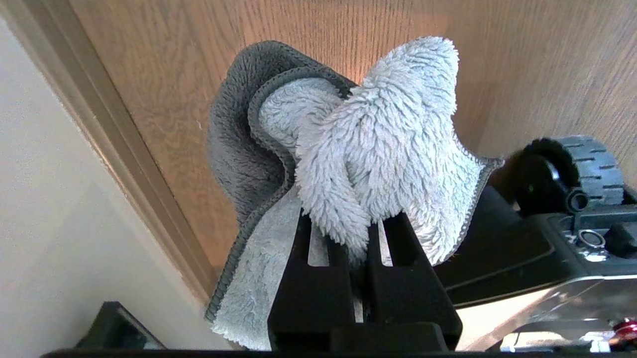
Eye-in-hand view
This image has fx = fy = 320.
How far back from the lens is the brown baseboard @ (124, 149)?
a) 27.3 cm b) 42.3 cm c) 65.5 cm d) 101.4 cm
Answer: b
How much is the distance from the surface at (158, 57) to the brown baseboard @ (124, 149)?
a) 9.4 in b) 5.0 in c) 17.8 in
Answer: b
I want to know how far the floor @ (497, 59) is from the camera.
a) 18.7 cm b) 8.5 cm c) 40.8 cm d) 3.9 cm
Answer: c
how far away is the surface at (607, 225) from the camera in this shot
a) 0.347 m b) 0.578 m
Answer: a
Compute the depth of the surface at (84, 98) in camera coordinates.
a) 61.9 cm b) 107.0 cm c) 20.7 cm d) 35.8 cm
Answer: d
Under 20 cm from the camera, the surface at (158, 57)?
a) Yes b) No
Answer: b
